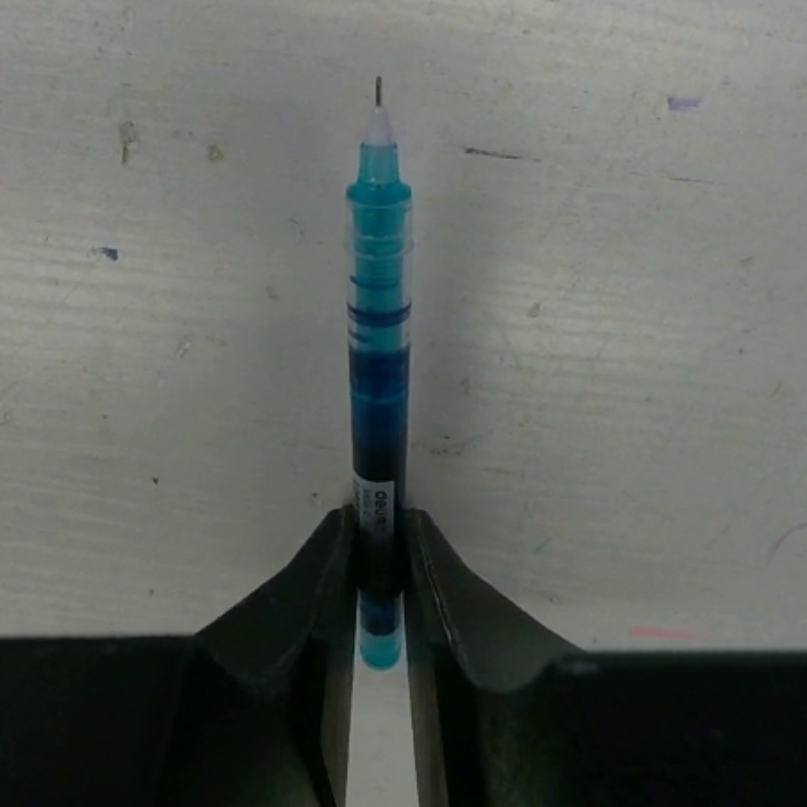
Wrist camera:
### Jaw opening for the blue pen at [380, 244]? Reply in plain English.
The true width of the blue pen at [380, 244] is 11 mm.

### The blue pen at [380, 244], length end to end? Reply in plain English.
Judging from the image, the blue pen at [380, 244] is about 118 mm long.

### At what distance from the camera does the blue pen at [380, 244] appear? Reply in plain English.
Seen from the camera, the blue pen at [380, 244] lies at a depth of 110 mm.

